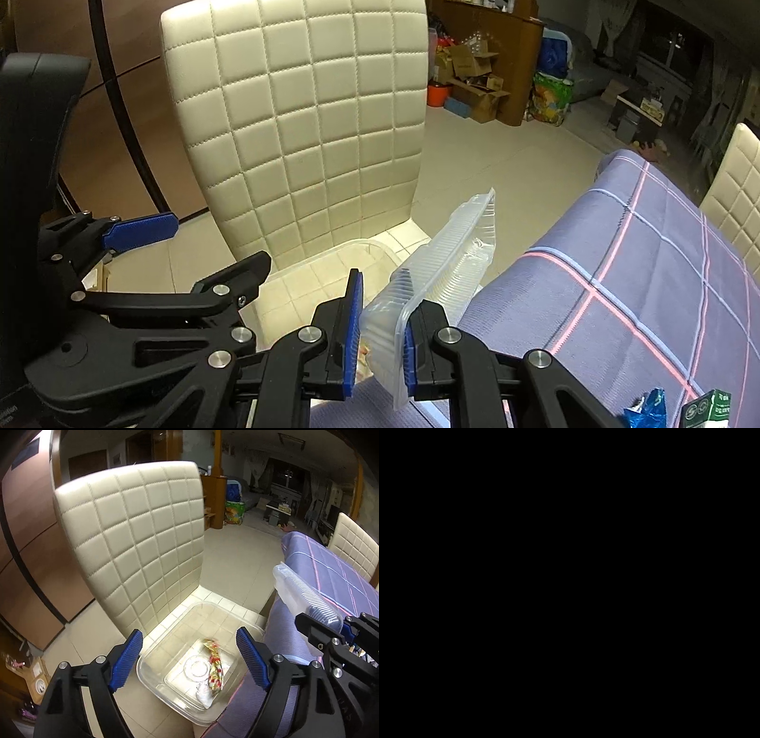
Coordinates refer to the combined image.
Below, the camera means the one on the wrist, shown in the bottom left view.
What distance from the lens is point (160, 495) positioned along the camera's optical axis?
28.7 centimetres

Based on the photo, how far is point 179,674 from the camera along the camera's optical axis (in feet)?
1.30

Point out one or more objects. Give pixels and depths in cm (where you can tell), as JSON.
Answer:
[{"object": "clear plastic bin", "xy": [166, 644]}, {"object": "crumpled white scrap", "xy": [205, 693], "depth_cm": 32.9}, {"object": "cream quilted chair", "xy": [137, 543], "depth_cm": 29.9}, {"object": "round clear lid", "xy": [196, 667]}, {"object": "clear plastic tray", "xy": [301, 593]}, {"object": "red-and-gold snack wrapper", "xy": [213, 663], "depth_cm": 39.3}]

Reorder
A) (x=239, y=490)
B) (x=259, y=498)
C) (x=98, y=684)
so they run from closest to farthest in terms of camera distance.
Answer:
(x=98, y=684) < (x=239, y=490) < (x=259, y=498)

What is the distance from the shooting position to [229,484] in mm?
2013

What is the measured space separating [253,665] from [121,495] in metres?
0.32

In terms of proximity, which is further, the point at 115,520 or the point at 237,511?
the point at 237,511

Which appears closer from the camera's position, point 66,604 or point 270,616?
point 270,616

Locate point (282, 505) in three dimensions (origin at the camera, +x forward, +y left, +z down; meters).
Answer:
(2.357, -2.095, -1.931)

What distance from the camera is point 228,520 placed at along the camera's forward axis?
2305 mm

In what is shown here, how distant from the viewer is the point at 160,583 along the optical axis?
0.43 metres

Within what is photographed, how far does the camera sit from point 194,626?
443 mm

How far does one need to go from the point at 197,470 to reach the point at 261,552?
68.02 inches

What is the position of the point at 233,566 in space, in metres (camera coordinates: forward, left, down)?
(1.517, -0.482, -0.261)

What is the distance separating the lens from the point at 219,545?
1.81 m

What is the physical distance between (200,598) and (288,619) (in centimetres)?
43.5

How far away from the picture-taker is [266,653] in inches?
3.06

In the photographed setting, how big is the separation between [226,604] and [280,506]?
10.265ft
